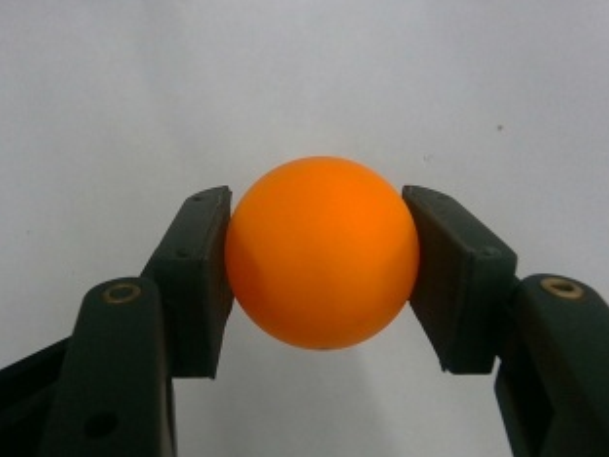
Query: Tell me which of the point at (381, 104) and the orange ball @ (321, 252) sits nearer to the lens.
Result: the orange ball @ (321, 252)
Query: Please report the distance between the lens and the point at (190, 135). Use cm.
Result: 19.1 centimetres
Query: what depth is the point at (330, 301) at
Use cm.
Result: 8.6 centimetres
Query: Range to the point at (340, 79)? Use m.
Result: 0.194 metres
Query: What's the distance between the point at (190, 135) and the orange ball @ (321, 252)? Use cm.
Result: 12.8 centimetres
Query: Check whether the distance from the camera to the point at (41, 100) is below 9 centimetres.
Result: no
